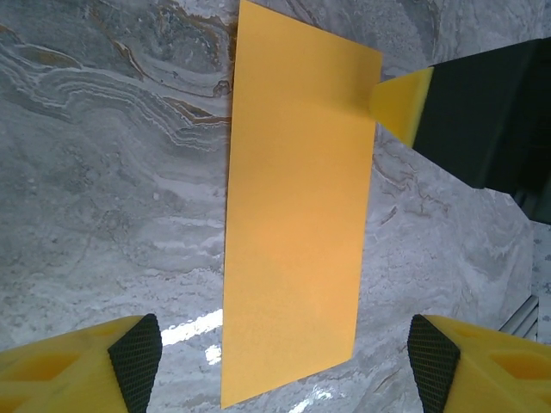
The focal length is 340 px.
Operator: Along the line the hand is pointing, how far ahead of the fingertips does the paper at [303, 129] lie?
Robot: about 11.7 centimeters
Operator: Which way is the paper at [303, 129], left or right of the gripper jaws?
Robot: right
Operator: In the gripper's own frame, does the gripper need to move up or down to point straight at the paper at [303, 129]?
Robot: up
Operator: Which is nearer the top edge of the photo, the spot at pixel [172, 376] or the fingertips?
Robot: the fingertips
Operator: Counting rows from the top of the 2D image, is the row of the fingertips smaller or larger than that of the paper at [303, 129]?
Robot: larger
